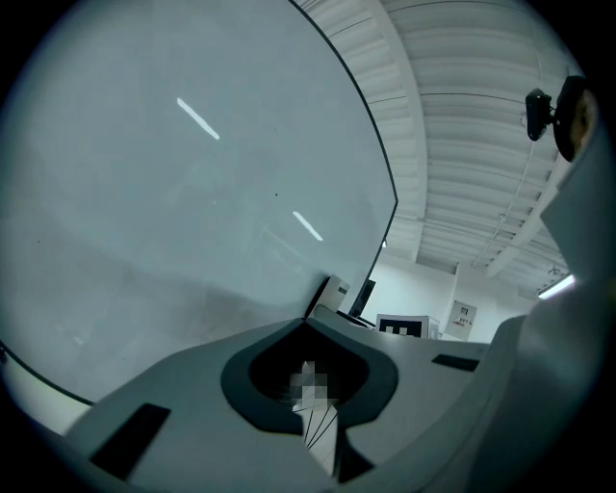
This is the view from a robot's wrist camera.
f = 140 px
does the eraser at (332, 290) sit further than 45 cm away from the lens no
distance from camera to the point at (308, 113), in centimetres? 20.4 cm
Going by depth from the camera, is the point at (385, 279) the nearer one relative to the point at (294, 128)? no
